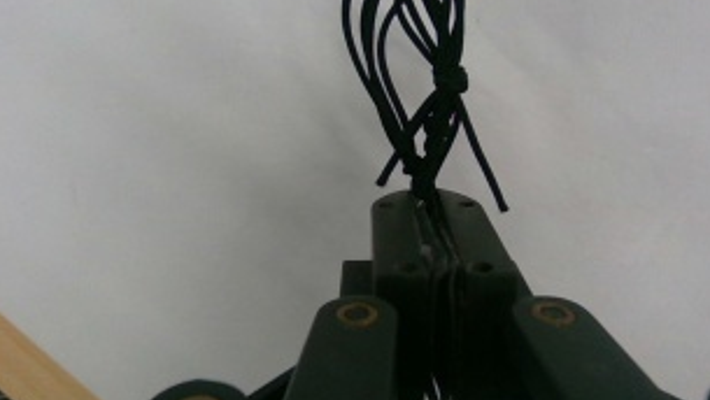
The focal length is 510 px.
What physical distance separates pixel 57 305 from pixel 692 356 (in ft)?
0.699

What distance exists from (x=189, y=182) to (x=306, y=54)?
0.056 m

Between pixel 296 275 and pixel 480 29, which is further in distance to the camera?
pixel 296 275

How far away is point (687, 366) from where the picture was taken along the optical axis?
149 millimetres

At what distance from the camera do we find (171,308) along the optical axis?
0.176 meters

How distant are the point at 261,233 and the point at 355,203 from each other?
0.033m

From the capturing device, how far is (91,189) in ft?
0.569

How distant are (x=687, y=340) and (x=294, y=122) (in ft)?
0.450

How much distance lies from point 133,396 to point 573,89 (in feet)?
0.598

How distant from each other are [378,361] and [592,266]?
0.356 feet

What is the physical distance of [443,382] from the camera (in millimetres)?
85

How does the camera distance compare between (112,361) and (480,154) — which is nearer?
(480,154)

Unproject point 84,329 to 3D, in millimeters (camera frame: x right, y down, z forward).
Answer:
(-97, 46, 184)

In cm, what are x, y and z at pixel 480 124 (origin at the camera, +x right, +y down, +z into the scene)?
(3.7, -2.2, 14.7)

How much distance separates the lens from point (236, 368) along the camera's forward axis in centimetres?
17.6

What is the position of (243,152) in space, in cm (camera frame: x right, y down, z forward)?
(-3.5, -1.5, 16.2)

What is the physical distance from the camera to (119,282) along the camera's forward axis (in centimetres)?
17.8

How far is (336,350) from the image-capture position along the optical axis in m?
0.066

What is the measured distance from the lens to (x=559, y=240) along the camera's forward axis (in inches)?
5.85

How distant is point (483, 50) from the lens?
14.4 cm
